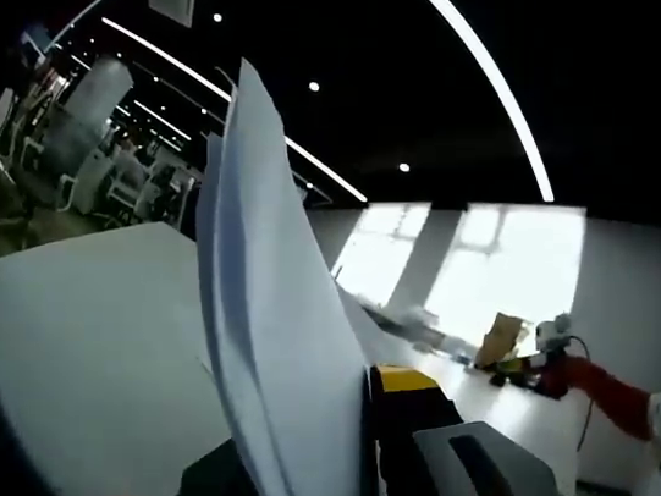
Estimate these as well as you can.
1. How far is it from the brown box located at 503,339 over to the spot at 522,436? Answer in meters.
1.398 m
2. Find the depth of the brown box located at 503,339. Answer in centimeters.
136.5 cm
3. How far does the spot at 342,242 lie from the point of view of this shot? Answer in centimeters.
512.8 cm
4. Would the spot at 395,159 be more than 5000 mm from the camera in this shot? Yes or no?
No
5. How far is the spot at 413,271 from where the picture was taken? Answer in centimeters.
338.5 cm
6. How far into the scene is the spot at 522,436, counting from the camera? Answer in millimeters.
267 mm
